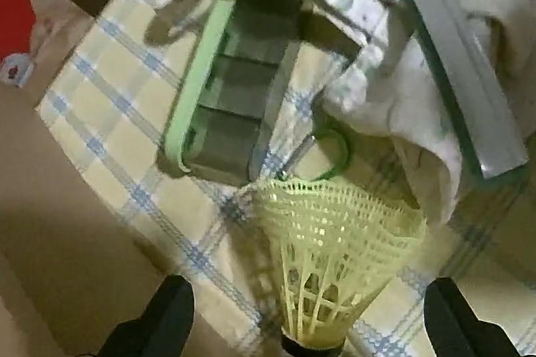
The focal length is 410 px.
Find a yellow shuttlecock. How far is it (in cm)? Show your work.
Location: (337, 242)
Edges: (277, 283), (407, 260)
Size in the image = sqrt((407 - 277)^2 + (283 - 260)^2) = 132 px
Actual size: about 4.8 cm
Distance = focal length * actual size / size in the image = 410 * 4.8 / 132 = 14.9 cm
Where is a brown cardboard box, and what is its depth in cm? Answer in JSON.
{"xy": [25, 275], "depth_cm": 10.6}
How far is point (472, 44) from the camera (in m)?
0.137
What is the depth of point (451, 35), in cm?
14.1
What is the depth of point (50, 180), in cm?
17.7
